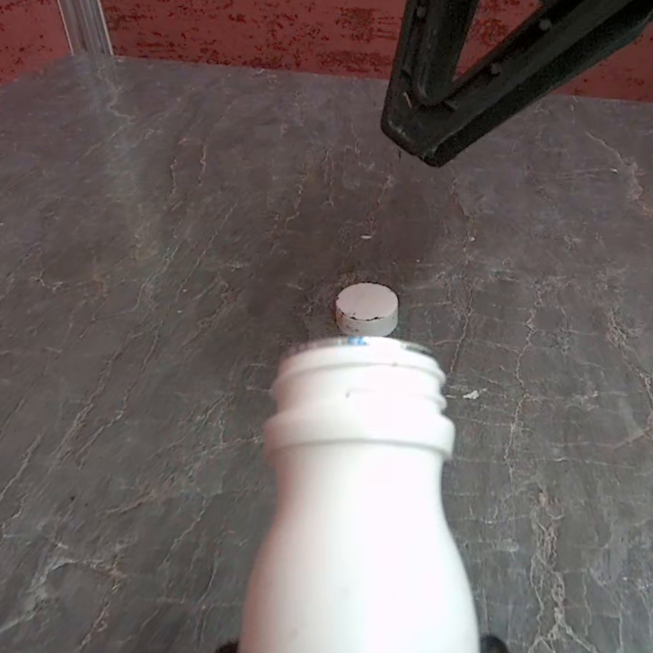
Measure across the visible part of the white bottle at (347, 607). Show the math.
True size ≈ 3.1 cm
Endpoints: (246, 602), (475, 615)
Apparent size = √((475 - 246)² + (615 - 602)²) = 229 px
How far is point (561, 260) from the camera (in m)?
0.353
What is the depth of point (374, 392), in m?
0.085
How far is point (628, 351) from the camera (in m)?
0.293
